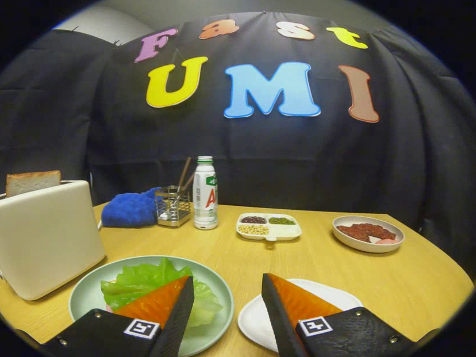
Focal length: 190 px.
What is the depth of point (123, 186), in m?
0.811
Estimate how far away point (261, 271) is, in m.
0.292
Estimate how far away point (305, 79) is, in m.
0.496
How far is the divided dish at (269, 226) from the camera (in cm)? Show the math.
True size ≈ 16.5 cm
Opposite edges: (235, 225), (301, 229)
Size in the image = √((301 - 235)² + (229 - 225)²) = 66 px
Depth = focal length × true size / size in the image = 190 × 16.5 / 66 = 47.5 cm
